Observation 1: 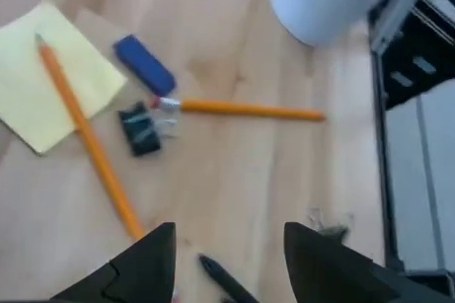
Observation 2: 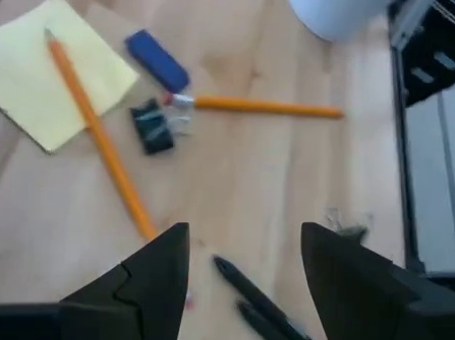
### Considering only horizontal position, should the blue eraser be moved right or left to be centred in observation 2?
right

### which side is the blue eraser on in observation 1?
left

